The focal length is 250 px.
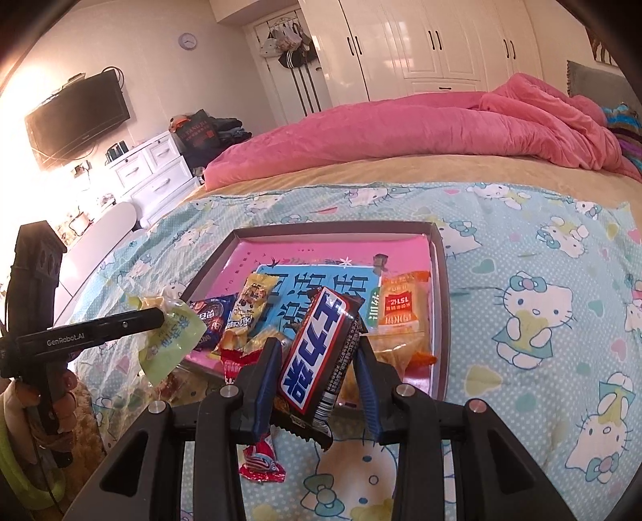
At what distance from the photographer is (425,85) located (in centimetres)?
165.7

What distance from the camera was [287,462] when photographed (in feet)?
0.520

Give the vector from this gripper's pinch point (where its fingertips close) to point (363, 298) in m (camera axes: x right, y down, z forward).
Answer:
(0.046, -0.018, 0.126)

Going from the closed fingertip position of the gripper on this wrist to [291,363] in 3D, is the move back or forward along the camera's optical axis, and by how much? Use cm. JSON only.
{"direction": "back", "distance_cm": 1.9}

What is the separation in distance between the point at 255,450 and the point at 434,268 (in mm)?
248

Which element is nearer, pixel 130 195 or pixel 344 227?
pixel 344 227

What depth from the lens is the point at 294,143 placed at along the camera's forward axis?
1.945 feet

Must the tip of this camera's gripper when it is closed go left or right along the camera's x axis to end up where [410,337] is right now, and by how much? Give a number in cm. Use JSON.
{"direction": "right", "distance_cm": 6.6}

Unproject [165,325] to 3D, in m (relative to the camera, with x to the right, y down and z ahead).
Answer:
(-0.137, 0.040, 0.188)

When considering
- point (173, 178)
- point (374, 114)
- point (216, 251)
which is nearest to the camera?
point (216, 251)

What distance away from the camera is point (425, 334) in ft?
0.593

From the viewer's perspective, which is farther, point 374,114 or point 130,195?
point 130,195

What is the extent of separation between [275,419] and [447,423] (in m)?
0.078

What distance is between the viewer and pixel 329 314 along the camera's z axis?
11.3 cm

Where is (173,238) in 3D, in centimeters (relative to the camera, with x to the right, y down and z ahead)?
(-33.7, -9.8, 49.5)

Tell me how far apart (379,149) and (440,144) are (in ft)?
0.526

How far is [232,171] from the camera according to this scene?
2.146 feet

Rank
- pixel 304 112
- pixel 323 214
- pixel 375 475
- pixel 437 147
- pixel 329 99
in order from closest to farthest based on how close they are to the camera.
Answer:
pixel 375 475, pixel 323 214, pixel 437 147, pixel 329 99, pixel 304 112

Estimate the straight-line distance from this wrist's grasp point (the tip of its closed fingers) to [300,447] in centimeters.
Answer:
10.7

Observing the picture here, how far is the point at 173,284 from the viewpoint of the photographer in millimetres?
363

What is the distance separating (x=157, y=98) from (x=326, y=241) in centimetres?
214.5

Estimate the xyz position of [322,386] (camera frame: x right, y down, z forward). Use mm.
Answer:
(2, 46, 101)

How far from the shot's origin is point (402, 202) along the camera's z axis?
0.377 meters

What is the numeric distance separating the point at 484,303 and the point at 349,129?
0.545 m

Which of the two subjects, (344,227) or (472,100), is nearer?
(344,227)

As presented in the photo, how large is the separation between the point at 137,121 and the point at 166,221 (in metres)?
1.565

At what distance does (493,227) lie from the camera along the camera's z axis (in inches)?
10.64
